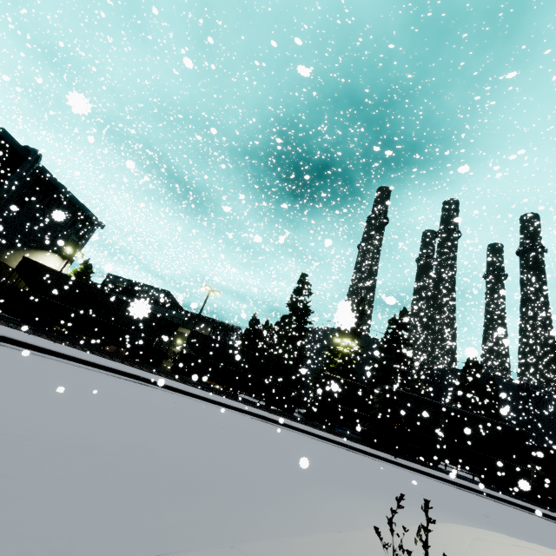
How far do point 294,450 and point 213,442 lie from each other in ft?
12.7

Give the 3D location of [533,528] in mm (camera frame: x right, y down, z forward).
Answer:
(8693, 8516, 9445)

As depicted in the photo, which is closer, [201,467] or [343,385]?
[201,467]

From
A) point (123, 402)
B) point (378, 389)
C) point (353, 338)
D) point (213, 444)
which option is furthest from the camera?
point (353, 338)

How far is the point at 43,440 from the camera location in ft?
8.95

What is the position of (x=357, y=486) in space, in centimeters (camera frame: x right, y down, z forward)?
(174, 455, 607)

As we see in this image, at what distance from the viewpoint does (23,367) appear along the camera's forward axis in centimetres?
618

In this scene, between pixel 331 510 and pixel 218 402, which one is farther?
pixel 218 402

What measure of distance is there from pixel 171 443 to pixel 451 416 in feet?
94.8

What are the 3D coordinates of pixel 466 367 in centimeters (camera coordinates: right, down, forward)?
(2491, 1186, 3666)

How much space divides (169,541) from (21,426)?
215 centimetres

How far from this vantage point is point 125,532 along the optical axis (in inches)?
70.0

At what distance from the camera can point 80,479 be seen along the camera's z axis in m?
2.22

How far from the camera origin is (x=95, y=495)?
2092mm

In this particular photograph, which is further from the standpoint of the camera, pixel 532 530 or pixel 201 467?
pixel 532 530

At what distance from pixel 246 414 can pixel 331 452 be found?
180 inches

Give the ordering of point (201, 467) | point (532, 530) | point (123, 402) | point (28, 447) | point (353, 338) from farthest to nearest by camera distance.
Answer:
point (353, 338) → point (532, 530) → point (123, 402) → point (201, 467) → point (28, 447)

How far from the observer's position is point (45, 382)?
5.38 metres

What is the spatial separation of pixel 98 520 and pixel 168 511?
0.58 metres

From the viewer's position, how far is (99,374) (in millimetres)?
9648

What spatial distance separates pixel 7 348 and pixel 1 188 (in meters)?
29.1

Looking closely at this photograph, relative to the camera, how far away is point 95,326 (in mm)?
21625

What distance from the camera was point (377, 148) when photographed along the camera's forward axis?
7.90 meters
